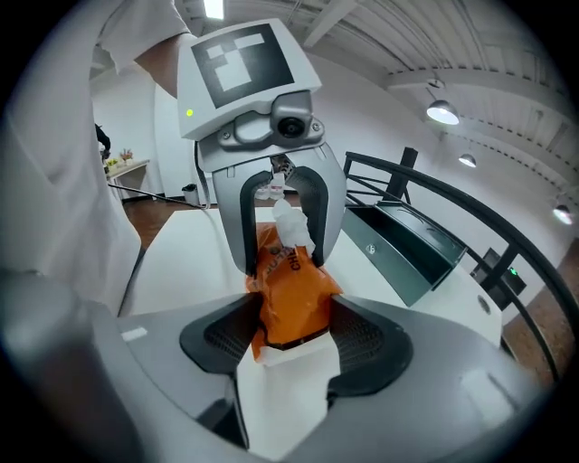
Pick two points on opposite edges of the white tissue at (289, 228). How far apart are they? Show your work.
Real size ≈ 2.7 cm
Endpoints: (277, 233), (305, 224)
Size in the image = √((305 − 277)² + (233 − 224)²) = 29 px
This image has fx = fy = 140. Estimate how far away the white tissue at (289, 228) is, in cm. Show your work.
Depth = focal length × real size / size in the image = 140 × 2.7 / 29 = 13.0 cm
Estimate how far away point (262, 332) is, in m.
0.090
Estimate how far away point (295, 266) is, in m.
0.107
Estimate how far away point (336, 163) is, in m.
0.108
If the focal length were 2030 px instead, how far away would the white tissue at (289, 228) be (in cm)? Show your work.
Depth = focal length × real size / size in the image = 2030 × 2.7 / 29 = 189.0 cm
